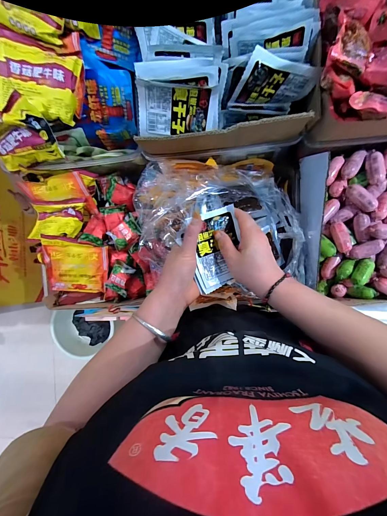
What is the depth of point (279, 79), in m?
0.377
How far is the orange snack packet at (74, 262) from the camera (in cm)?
55.5
